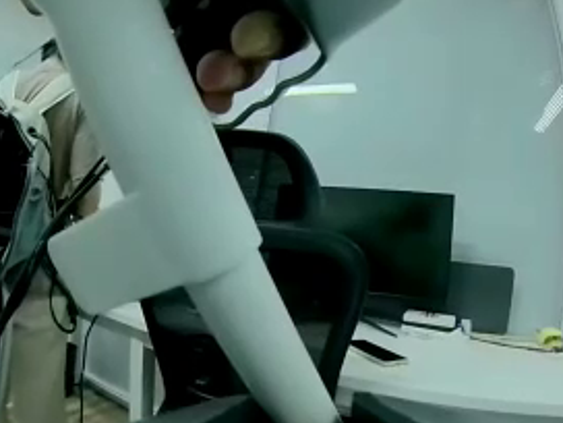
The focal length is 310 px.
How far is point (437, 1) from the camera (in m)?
1.194
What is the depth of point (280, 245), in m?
0.476
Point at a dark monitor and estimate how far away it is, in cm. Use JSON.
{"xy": [402, 231], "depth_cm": 100.6}
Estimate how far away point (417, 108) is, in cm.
118.0
